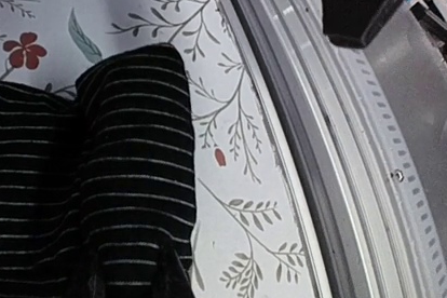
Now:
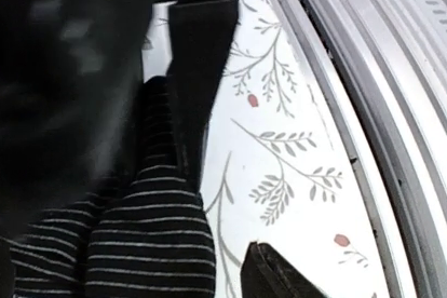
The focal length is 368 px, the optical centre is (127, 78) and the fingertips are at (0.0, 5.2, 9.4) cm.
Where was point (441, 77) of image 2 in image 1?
[374, 149]
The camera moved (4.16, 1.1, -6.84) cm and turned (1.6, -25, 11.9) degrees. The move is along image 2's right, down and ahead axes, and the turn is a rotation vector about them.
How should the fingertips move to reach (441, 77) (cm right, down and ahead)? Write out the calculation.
Same point in image 1: (374, 149)
Lens distortion: large, but it mostly cancels out here
Without the rotation = (374, 149) rotated by (-1.6, 25, -11.9) degrees = (760, 98)
Disparity in x = 760 - 441 = 319 px
Pixels from centre = 760 - 127 = 633 px
Depth = (focal length * move right - pixels from centre * move ahead) / disparity = (368 * 4.16 - 633 * (-6.84)) / 319 = (1530.88 - (-4329.72)) / 319 = 5860.6 / 319 = 18.4 cm
Right of the camera ~ 20.9 cm
Down from the camera ~ -0.1 cm
From the fingertips = (right, down, depth) - fingertips = (20.9, -0.1, 18.4) - (0.0, 5.2, 9.4) = (20.9, -5.3, 9.0) cm
Between the fingers? no
